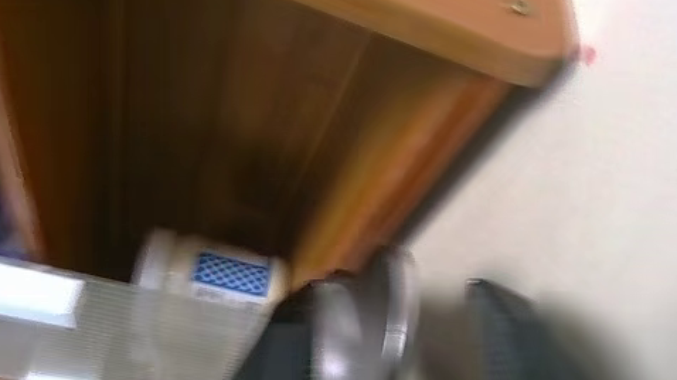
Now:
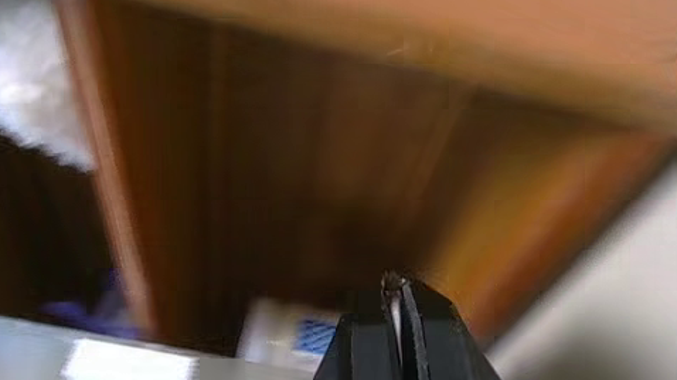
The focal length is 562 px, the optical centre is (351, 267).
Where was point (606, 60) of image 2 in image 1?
[460, 9]
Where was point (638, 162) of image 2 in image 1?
[488, 106]
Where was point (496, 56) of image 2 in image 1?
out of view
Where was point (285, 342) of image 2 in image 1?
[182, 272]
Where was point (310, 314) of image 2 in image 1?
[208, 246]
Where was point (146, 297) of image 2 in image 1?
[32, 216]
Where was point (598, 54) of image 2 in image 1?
[453, 3]
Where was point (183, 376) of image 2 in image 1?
[71, 298]
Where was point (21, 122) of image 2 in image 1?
out of view
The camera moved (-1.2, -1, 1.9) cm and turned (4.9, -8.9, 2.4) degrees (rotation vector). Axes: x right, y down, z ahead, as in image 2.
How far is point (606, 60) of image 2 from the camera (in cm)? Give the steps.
In image 1: (460, 9)
Lens distortion: small
With the camera's turn undone = (460, 9) rotated by (-4.9, 8.9, -2.4) degrees = (538, 50)
Shift in x = 538 - 606 = -68 px
Pixels from centre = 538 - 351 = 187 px
Depth = (focal length × move right - pixels from centre × move ahead) / shift = (562 × (-1.2) - 187 × 1.9) / (-68) = (-674.4 - 355.3) / (-68) = -1029.7 / (-68) = 15.1 cm
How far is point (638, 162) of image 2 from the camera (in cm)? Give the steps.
In image 1: (488, 106)
Lens distortion: small
With the camera's turn undone = (488, 106) rotated by (-4.9, 8.9, -2.4) degrees = (575, 143)
Shift in x = 575 - 638 = -63 px
Pixels from centre = 575 - 351 = 224 px
Depth = (focal length × move right - pixels from centre × move ahead) / shift = (562 × (-1.2) - 224 × 1.9) / (-63) = (-674.4 - 425.6) / (-63) = -1100 / (-63) = 17.5 cm
